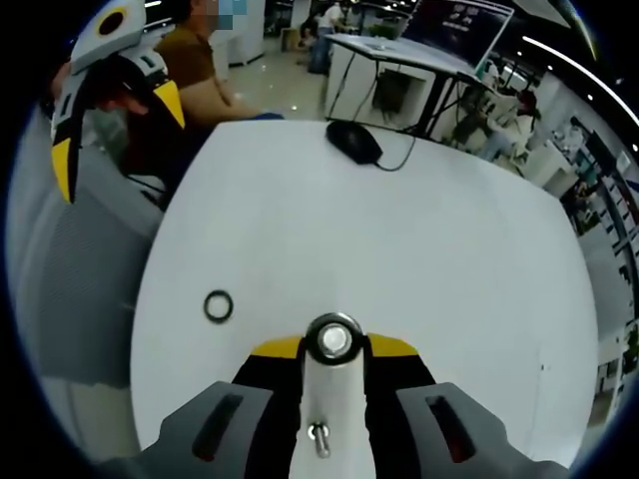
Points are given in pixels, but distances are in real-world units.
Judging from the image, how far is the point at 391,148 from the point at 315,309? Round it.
It's about 31 cm.

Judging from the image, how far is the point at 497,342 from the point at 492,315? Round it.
It's about 4 cm.

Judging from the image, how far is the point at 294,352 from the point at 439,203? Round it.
It's about 30 cm.

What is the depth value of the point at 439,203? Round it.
29 cm or so.

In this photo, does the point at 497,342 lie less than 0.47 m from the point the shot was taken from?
yes

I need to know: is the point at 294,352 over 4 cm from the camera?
yes

